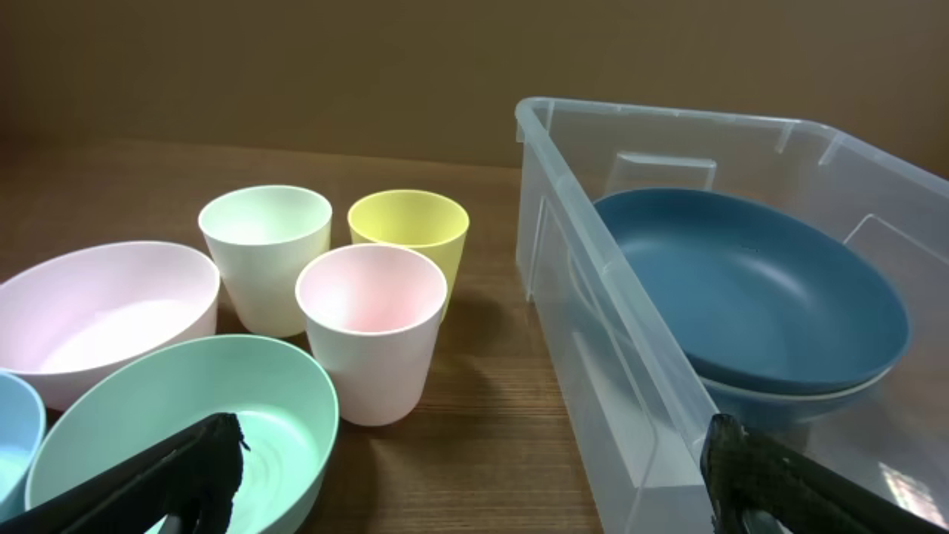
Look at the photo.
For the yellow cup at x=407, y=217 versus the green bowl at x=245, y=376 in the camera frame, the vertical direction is up.
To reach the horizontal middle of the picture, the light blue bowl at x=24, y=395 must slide right.
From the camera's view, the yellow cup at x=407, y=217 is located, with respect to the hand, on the left.
